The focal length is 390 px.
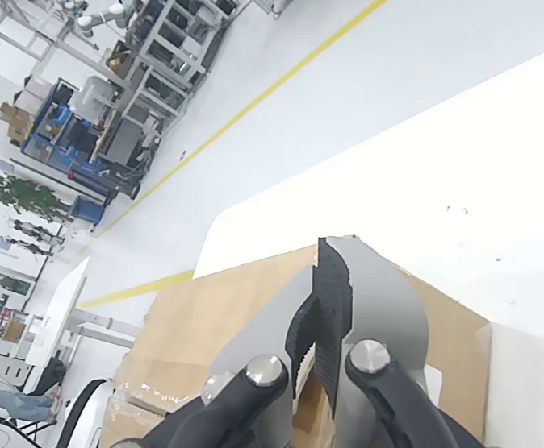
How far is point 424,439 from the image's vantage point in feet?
0.202

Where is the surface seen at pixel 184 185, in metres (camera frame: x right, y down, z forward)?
(-0.797, -0.322, 3.644)

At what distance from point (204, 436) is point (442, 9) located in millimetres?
1980

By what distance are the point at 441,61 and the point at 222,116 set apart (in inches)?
94.07

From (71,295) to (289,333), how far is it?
2187 millimetres

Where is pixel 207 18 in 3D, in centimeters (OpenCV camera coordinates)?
(-74.5, -234.5, 477.9)

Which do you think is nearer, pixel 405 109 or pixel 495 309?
pixel 495 309

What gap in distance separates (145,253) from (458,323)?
3687 mm

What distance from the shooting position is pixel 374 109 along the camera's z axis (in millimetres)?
1720

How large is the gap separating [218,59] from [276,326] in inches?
196.67

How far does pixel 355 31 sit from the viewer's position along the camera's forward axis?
2213mm

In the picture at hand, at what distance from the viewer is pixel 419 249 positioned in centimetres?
37.2

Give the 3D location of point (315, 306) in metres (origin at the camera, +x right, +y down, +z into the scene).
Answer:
(0.011, 0.024, 0.109)

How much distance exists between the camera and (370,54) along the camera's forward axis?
1960 millimetres

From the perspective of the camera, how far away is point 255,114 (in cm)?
295.8

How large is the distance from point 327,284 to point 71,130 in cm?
583.9

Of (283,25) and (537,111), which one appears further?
(283,25)

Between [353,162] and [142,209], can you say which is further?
[142,209]

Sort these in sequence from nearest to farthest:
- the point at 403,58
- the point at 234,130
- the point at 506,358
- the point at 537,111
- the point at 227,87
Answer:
the point at 506,358
the point at 537,111
the point at 403,58
the point at 234,130
the point at 227,87

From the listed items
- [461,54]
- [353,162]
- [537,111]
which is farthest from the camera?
[461,54]

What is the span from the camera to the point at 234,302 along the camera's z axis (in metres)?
0.287

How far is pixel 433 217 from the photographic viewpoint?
0.376m

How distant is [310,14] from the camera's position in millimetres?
2923
